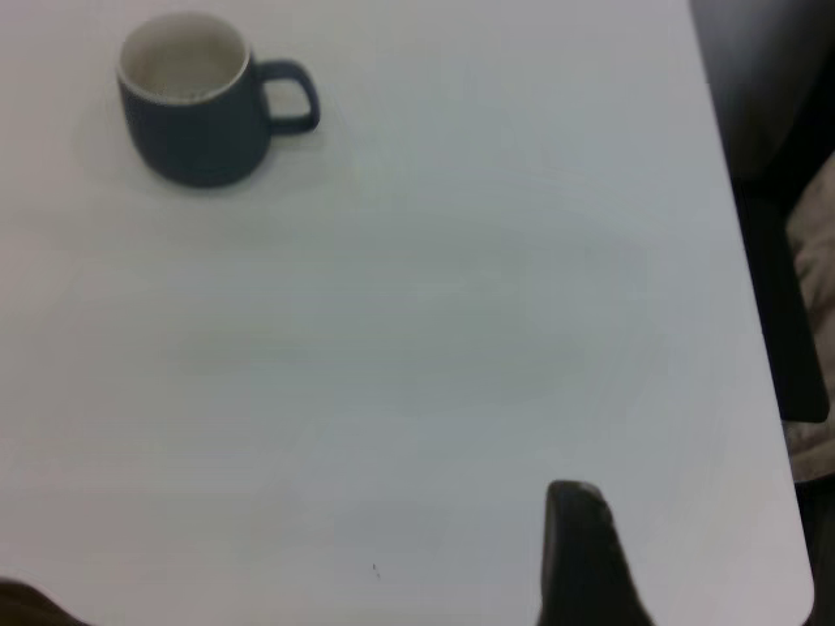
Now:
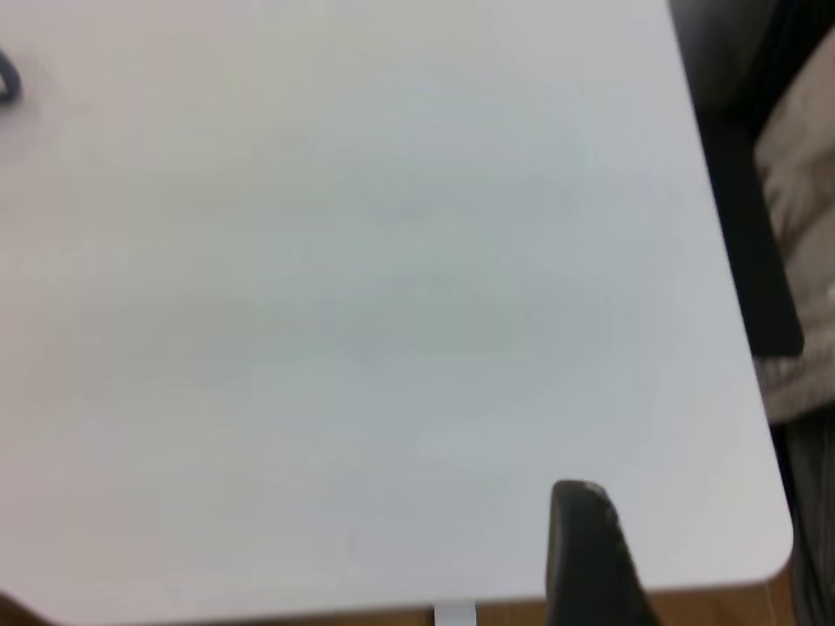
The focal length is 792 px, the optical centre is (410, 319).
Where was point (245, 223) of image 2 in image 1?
[299, 251]
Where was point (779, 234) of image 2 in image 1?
[809, 303]
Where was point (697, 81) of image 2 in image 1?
[733, 153]
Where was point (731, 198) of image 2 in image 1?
[762, 265]
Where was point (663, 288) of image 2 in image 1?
[694, 342]
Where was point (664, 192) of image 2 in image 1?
[700, 250]
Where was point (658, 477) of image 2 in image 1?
[681, 524]
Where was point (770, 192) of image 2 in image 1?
[801, 264]
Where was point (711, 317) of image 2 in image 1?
[740, 373]
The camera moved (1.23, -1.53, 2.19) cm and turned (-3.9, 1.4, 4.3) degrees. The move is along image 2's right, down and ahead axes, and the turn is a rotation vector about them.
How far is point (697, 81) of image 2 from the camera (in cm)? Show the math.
Same point in image 1: (733, 153)
Lens distortion: small
With the camera's turn undone = (733, 153) rotated by (3.9, -1.4, -4.3) degrees = (701, 74)
Shift in y = 74 - 81 = -7 px, too small to triangulate
Estimated depth: about 99.3 cm
